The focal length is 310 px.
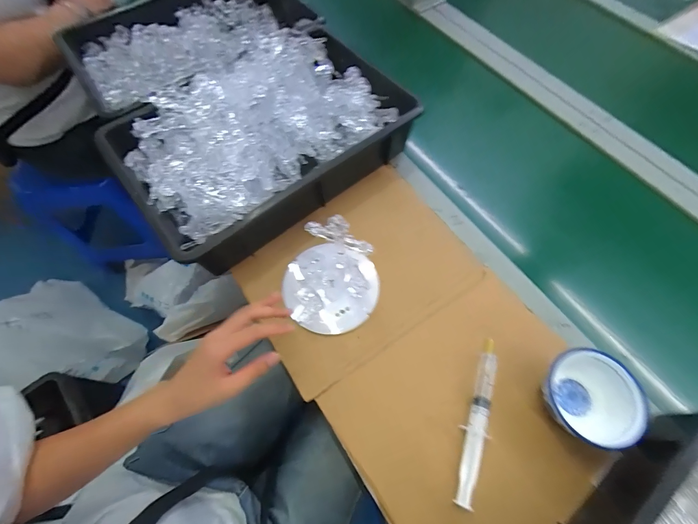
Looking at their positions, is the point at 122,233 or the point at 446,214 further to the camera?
the point at 122,233

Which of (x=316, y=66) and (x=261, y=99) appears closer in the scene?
(x=261, y=99)

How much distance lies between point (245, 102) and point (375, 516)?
43.65 inches

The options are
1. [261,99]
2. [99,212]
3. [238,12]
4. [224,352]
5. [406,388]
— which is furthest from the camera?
[99,212]

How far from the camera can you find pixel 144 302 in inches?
42.52

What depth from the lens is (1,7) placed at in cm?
76.6

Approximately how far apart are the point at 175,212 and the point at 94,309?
3.121ft

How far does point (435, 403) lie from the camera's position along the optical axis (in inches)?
14.89

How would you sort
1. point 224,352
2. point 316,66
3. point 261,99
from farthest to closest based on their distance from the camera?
point 316,66
point 261,99
point 224,352

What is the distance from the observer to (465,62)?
1038 mm

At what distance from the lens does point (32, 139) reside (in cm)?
77.7

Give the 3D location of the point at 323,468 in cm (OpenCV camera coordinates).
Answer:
(-3.5, 28.7, 43.6)

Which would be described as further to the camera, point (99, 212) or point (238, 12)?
point (99, 212)

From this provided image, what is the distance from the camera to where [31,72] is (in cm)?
60.7

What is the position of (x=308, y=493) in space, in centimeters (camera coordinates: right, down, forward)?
(-5.5, 31.2, 42.4)

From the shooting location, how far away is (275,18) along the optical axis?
65.8 cm

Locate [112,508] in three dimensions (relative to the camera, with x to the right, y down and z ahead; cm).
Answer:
(-27.3, 28.4, 36.3)

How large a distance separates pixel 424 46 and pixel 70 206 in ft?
4.145

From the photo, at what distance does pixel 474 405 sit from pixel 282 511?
0.288 metres

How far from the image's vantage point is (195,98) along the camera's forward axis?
16.86 inches

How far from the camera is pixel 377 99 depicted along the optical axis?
49.8cm

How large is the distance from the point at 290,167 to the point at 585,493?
0.551 m
